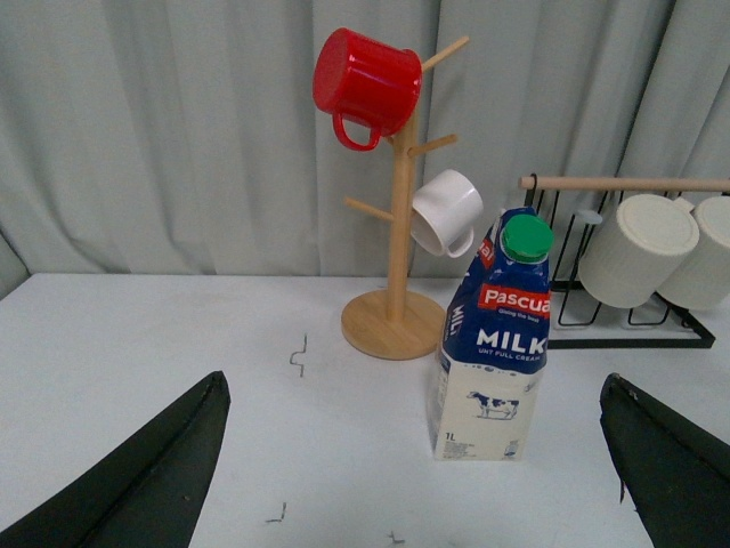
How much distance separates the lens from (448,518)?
34.1cm

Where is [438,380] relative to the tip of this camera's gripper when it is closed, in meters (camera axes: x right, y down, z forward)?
(0.050, 0.059, 0.266)

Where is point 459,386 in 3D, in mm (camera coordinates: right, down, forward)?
(69, 78, 335)

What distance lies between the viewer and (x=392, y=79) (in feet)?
1.184

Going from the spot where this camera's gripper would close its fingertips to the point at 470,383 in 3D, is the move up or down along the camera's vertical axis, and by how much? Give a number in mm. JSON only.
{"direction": "down", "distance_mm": 53}

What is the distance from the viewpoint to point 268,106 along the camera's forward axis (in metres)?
0.488

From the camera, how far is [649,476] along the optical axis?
0.085 meters

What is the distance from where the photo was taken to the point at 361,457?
1.268ft

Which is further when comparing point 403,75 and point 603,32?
point 603,32

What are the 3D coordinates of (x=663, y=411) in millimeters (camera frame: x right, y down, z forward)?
(56, 25, 85)

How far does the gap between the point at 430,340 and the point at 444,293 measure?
12.1 centimetres

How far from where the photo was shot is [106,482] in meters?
0.067

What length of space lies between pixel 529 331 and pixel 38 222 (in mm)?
596

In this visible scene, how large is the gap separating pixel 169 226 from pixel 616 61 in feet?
1.792

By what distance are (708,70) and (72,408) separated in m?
0.716

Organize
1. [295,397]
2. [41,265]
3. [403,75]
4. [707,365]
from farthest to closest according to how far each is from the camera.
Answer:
[41,265] > [707,365] > [295,397] > [403,75]

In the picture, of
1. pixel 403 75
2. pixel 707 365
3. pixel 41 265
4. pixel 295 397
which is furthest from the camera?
pixel 41 265

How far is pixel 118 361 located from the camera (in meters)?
0.484

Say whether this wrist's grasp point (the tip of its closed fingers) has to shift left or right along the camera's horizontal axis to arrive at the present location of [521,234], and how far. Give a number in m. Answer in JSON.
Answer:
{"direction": "right", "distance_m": 0.089}

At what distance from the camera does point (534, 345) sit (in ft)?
0.999

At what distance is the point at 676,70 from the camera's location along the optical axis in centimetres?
47.0

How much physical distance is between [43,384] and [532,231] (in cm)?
47.9

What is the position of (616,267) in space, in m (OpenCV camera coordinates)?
(0.250, -0.013, 0.449)

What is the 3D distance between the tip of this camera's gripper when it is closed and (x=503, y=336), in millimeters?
221

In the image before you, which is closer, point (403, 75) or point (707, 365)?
point (403, 75)

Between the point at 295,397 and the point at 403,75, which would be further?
the point at 295,397

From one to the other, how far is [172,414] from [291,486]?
313mm
